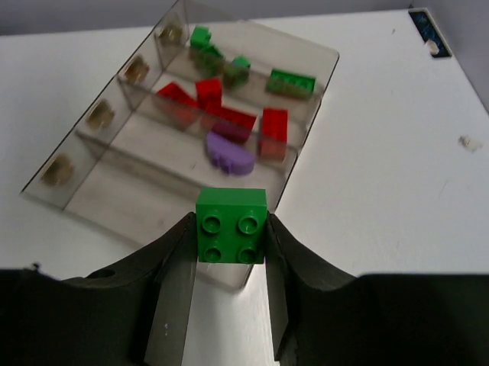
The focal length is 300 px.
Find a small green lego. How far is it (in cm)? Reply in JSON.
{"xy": [231, 213], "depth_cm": 12.9}
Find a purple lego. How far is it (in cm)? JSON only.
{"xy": [228, 155], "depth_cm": 33.9}
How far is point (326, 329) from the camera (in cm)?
5.0
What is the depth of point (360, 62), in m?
0.454
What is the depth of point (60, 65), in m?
0.423
